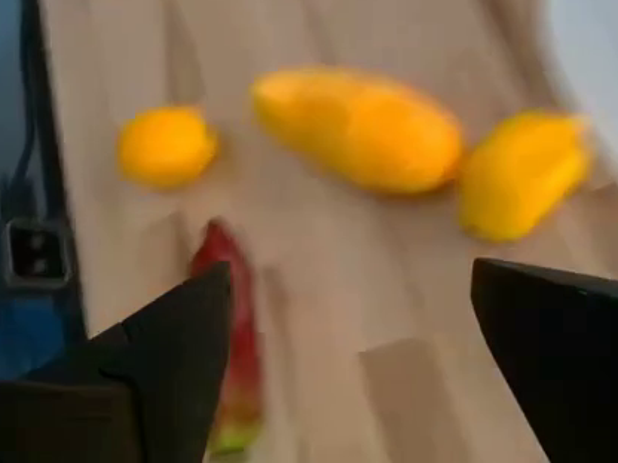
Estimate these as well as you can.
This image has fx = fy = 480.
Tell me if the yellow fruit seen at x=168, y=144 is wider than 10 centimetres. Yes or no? No.
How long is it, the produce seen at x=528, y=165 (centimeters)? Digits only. 7.2
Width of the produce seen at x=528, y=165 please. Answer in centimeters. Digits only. 4.2
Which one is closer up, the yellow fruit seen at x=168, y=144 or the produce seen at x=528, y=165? produce
